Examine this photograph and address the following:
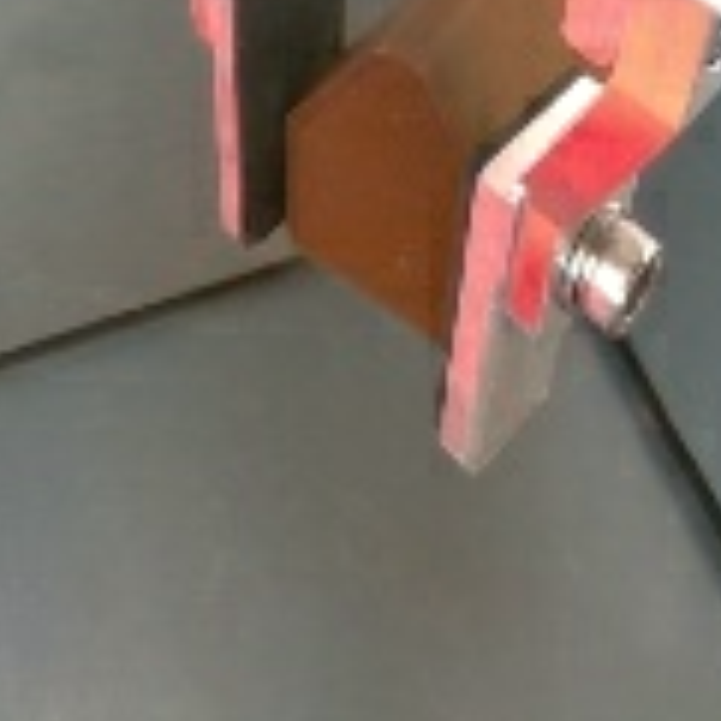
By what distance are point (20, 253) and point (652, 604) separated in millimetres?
250

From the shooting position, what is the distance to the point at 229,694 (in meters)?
0.301

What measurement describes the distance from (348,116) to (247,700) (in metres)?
0.198

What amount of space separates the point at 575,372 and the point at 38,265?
21.0 cm

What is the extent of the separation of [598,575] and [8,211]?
237mm

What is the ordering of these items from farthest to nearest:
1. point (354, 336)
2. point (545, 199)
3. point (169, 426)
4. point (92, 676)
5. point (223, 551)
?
point (354, 336)
point (169, 426)
point (223, 551)
point (92, 676)
point (545, 199)

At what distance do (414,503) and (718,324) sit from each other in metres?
0.123

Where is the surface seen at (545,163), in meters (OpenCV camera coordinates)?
(0.022, -0.017, 0.113)

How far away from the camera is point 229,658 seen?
30.7 centimetres

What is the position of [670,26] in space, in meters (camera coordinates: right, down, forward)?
(0.032, -0.025, 0.100)

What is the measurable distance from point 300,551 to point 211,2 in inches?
8.28

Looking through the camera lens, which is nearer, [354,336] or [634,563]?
[634,563]

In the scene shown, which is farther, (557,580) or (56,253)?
(56,253)

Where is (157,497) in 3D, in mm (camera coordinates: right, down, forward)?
(-74, 38, 334)

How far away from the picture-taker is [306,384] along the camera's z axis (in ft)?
1.191

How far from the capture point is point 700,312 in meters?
0.357

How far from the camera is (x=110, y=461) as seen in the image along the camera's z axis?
1.115ft

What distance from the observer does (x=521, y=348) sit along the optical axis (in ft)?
0.422

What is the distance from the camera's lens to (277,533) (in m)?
0.331

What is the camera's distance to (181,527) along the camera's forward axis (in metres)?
0.329

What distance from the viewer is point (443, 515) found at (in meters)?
0.340

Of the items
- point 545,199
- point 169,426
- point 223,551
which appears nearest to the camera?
point 545,199

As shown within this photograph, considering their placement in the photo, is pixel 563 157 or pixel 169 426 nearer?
pixel 563 157
